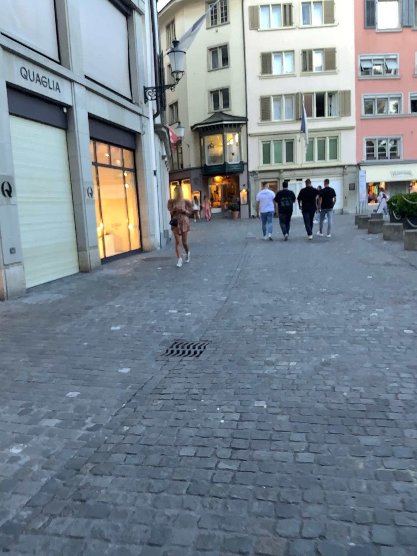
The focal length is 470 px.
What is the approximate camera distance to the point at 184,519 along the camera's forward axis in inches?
73.9

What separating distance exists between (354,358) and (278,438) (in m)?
1.42

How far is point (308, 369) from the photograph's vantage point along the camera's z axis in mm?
3465

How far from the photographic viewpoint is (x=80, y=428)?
9.07 feet

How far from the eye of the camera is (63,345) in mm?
4395

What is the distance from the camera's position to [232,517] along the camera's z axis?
1869 mm

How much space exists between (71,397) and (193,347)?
1.32 meters

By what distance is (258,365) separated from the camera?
3.66m

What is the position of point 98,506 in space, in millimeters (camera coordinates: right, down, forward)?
(-476, 1016, 2018)

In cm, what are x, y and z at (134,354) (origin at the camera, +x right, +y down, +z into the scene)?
(-65, 73, 412)

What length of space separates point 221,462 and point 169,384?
3.81ft

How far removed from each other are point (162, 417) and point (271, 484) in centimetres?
96

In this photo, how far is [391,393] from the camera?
2945 millimetres

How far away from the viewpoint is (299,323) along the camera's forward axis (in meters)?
4.78

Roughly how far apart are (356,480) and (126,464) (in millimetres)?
1104

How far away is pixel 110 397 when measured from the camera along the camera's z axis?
3188 mm

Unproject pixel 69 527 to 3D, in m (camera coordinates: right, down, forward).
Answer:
(-0.56, 1.04, 1.89)
